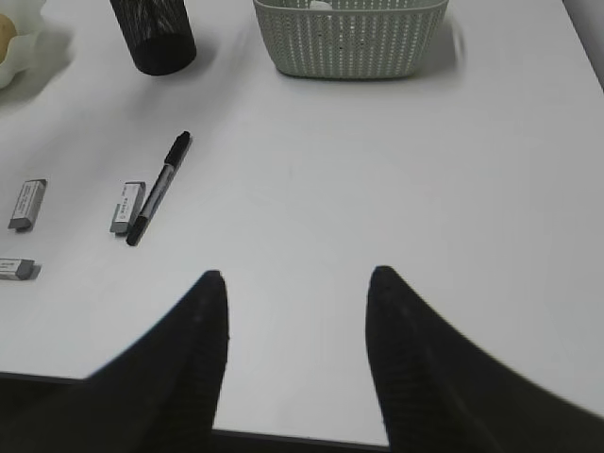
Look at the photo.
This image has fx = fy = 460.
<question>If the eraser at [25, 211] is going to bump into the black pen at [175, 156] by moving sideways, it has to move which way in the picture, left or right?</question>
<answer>right</answer>
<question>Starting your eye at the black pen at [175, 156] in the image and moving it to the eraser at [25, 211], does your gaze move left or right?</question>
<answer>left</answer>
